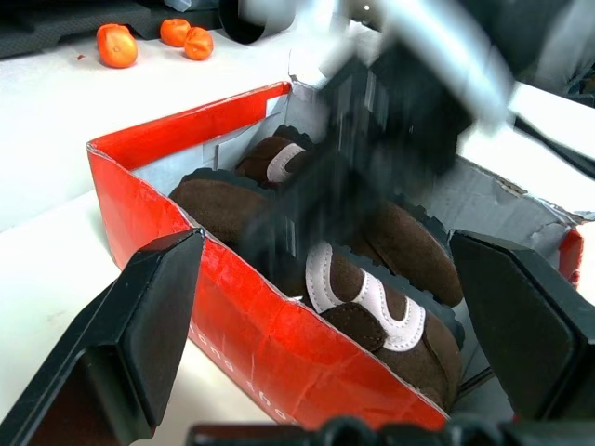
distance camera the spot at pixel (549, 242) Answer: Roughly 0.185 metres.
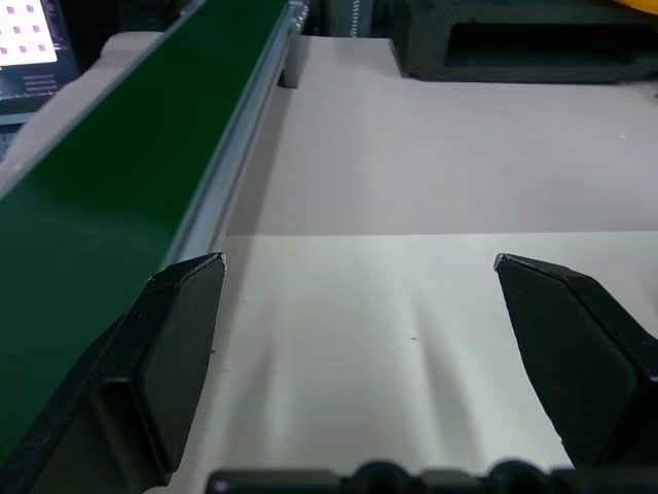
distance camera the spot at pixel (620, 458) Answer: Roughly 0.065 metres.
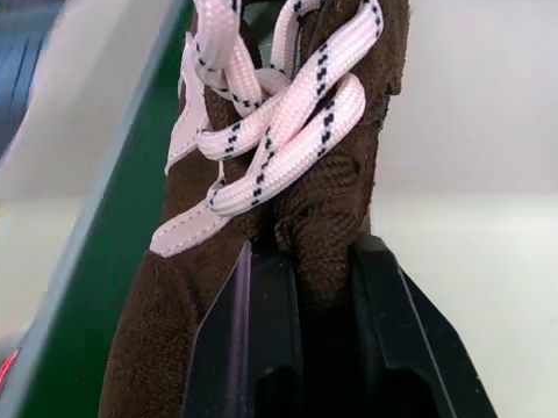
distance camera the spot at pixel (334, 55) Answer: Roughly 0.078 metres.
